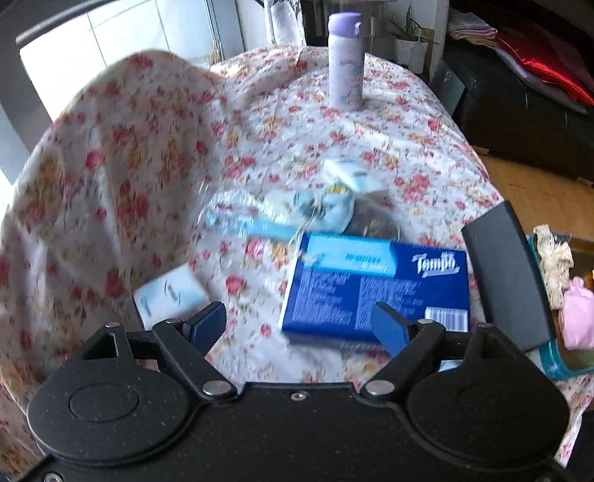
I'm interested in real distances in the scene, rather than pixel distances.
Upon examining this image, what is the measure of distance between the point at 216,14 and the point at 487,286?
137.0 centimetres

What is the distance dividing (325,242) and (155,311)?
0.17m

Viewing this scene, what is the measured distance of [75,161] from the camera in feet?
0.66

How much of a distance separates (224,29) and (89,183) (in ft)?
3.87

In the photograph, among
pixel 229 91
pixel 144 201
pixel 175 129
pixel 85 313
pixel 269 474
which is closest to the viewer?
pixel 269 474

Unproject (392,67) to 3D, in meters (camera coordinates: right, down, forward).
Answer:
(0.233, -0.436, 0.567)

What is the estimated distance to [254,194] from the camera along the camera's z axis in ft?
1.15

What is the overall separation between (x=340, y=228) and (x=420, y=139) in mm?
272

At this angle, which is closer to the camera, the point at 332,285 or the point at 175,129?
the point at 332,285

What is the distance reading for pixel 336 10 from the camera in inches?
23.69

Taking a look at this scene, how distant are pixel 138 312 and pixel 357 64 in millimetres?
461

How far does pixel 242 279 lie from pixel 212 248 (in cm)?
5.9

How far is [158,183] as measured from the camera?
31.0cm

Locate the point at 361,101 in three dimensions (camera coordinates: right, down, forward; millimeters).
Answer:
(110, -251, 441)

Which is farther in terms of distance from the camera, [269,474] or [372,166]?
[372,166]

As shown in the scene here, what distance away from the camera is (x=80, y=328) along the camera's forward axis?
17.7 cm

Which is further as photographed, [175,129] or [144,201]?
[175,129]

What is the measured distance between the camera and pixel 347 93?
0.42m

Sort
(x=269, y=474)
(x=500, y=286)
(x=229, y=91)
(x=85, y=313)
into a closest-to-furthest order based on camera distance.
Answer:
1. (x=269, y=474)
2. (x=85, y=313)
3. (x=500, y=286)
4. (x=229, y=91)

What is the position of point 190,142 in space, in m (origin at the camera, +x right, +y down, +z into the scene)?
(-0.159, -0.145, 0.368)

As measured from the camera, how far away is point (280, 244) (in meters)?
0.30

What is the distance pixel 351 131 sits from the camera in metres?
0.41

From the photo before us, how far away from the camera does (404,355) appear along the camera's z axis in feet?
0.23
